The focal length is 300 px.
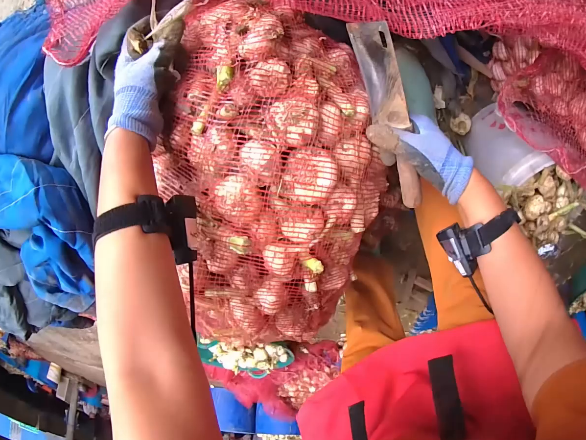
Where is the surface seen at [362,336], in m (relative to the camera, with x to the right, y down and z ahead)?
(0.140, 0.245, 0.585)

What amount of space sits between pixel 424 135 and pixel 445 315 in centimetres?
28.5

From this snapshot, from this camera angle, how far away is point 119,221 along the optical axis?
22.0cm

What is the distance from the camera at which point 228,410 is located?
7.755 ft

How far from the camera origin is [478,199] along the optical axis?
282mm

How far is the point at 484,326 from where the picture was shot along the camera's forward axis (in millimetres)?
332

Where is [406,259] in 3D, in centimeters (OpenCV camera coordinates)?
(40.0, 13.8, 100.2)

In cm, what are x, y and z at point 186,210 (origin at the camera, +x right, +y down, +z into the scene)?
(-11.1, -1.0, 29.9)

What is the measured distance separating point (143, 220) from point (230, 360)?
123.6 centimetres

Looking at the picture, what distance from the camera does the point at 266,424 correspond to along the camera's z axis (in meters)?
2.231

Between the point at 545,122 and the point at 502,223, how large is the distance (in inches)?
9.91

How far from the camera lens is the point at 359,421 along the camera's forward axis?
34.3 cm

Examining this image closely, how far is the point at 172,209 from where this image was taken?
0.288 meters

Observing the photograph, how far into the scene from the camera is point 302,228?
1.058 ft

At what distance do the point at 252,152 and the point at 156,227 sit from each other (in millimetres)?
116

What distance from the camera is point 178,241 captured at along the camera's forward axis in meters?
0.289
